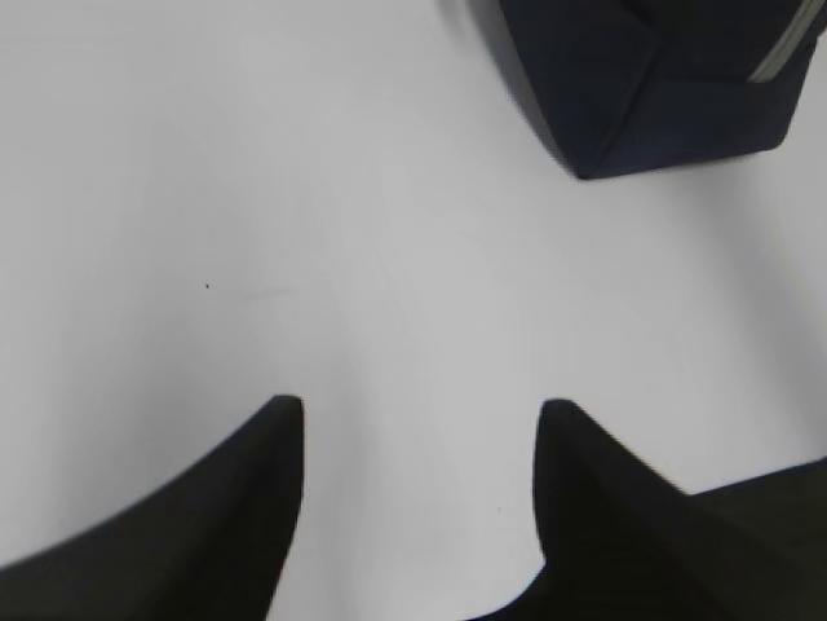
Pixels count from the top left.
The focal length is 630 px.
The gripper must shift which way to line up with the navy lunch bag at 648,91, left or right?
right
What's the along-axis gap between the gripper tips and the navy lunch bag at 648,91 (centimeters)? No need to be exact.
23
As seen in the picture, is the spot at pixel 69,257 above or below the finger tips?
above
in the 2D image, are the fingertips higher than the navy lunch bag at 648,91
no
